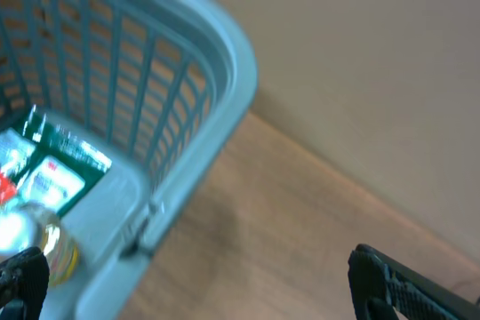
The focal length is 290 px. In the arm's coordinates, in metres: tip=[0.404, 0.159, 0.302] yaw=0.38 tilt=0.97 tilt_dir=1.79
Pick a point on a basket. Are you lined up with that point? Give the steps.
Basket: pixel (136, 69)
Where the gripper would land, going straight down: (137, 302)
Gap right in the image ≈ -0.035 m
Gap up in the image ≈ 0.191 m
Image right, in the arm's axes = (cos(yaw), sin(yaw)) = (cos(0.38), sin(0.38)) = (0.929, 0.371)
Image up, in the arm's axes = (-sin(yaw), cos(yaw)) = (-0.371, 0.929)
Move = gap right × image right + gap up × image up = -0.035 × (0.929, 0.371) + 0.191 × (-0.371, 0.929) = (-0.103, 0.164) m
Goal = tip + move = (0.404, 0.159) + (-0.103, 0.164) = (0.301, 0.323) m
Distance to move = √((-0.103)² + 0.164²) = 0.194 m
Lined up (within 0.02 m)? 0.194 ≥ 0.02, so no
